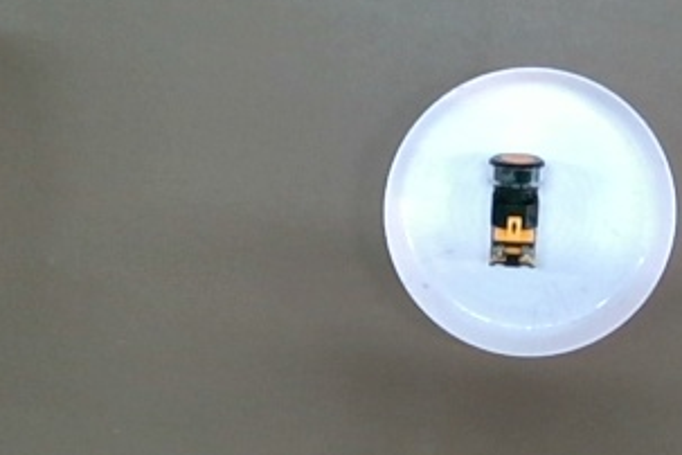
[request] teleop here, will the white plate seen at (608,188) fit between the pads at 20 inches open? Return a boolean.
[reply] True
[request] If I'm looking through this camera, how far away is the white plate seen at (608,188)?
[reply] 56.4 centimetres
